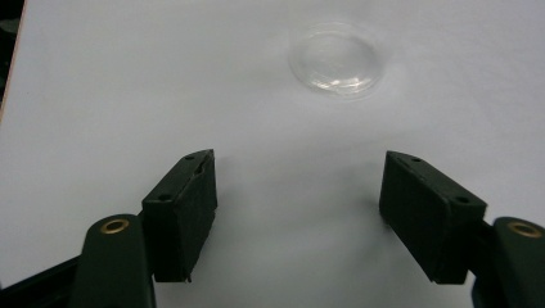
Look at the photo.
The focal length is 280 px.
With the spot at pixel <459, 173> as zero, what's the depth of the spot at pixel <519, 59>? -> 3.4 centimeters
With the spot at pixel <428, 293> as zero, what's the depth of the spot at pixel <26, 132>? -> 3.2 centimeters
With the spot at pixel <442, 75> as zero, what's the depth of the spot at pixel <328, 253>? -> -4.4 centimeters
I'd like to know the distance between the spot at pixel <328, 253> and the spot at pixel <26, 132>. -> 14.3 centimeters
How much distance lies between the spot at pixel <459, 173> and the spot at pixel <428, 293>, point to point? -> 5.2 centimeters
